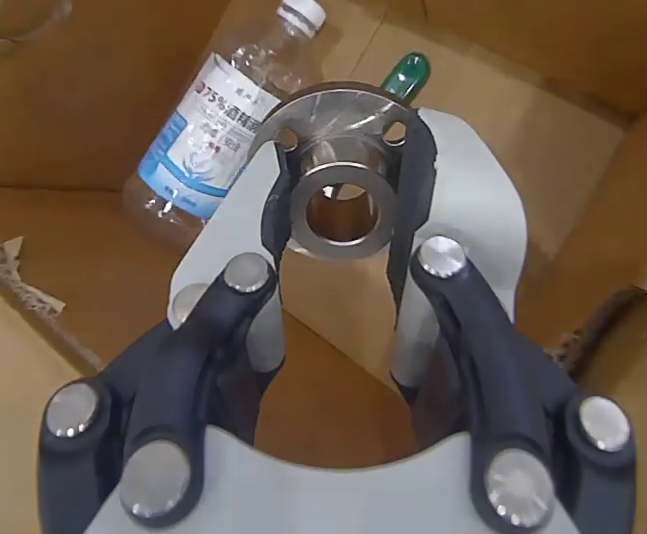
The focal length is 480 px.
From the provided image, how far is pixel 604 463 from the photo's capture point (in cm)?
6.9

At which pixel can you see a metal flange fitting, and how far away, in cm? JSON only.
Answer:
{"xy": [332, 127], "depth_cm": 12.3}

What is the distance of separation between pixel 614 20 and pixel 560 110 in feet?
0.363

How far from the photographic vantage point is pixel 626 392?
13.9cm

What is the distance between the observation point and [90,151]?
306mm

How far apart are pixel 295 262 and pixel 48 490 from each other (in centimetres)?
26.8

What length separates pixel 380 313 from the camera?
1.062 ft

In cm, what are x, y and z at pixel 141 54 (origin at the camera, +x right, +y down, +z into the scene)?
(-11.9, -13.3, 29.1)

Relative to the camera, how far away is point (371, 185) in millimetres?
122

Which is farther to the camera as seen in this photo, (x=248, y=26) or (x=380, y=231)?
(x=248, y=26)

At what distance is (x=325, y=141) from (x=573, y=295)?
0.455 feet

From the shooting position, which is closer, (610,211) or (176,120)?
(610,211)

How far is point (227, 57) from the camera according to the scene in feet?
0.923

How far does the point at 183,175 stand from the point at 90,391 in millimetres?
228

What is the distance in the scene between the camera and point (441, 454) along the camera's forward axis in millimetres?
68

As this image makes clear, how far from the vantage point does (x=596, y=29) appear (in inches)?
7.05

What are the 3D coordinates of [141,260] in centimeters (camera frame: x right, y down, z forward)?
(-10.9, -0.4, 29.5)

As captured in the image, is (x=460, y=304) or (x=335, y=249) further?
(x=335, y=249)

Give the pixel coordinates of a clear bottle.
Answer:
(216,127)
